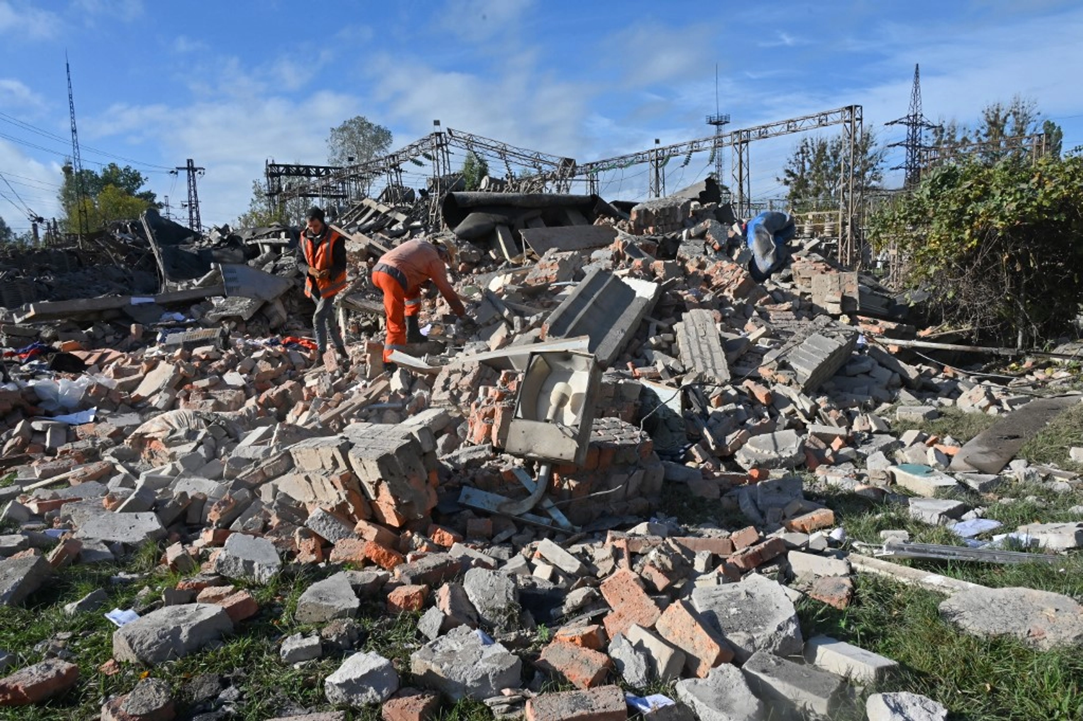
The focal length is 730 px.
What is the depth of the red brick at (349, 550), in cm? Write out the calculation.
Edge pixels: (329, 555), (366, 555)
True span ~ 20.7 cm
Span in pixels = 366 - 329 = 37 px
Depth = focal length * true span / span in pixels = 730 * 20.7 / 37 = 408.4 cm
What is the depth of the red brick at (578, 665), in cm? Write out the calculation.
Edge pixels: (542, 648), (606, 677)
True span ~ 29.0 cm
Span in pixels = sqrt((606 - 542)**2 + (677 - 648)**2) = 70 px
Depth = focal length * true span / span in pixels = 730 * 29.0 / 70 = 302.4 cm
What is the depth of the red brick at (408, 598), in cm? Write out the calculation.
Edge pixels: (386, 597), (429, 594)
True span ~ 20.6 cm
Span in pixels = sqrt((429 - 386)**2 + (597 - 594)**2) = 43 px
Depth = focal length * true span / span in pixels = 730 * 20.6 / 43 = 349.7 cm
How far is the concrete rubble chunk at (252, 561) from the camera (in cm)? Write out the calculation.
Edge pixels: (219, 552), (281, 565)
True span ~ 34.1 cm
Span in pixels = sqrt((281 - 219)**2 + (565 - 552)**2) = 63 px
Depth = focal length * true span / span in pixels = 730 * 34.1 / 63 = 395.1 cm
